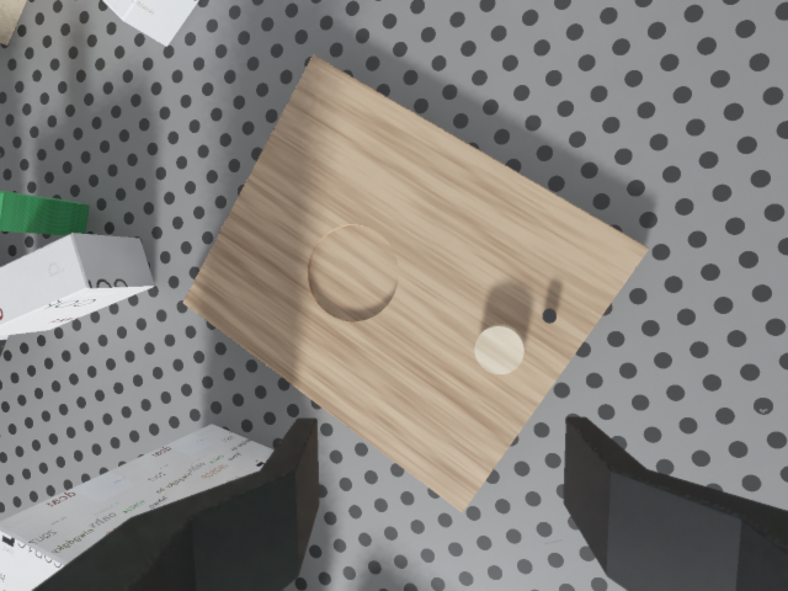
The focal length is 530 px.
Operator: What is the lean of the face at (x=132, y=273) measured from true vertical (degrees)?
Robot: 0
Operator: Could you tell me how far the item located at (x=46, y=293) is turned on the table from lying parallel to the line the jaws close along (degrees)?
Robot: 19
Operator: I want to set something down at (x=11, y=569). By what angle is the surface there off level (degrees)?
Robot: 0
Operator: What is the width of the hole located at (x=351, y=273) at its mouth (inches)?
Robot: 2
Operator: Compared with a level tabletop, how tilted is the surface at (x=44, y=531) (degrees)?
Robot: 90
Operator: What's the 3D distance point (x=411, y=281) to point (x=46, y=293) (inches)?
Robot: 7
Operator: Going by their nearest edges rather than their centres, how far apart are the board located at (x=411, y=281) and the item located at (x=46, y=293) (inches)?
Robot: 1
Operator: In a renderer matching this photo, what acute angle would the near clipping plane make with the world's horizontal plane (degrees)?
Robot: 16
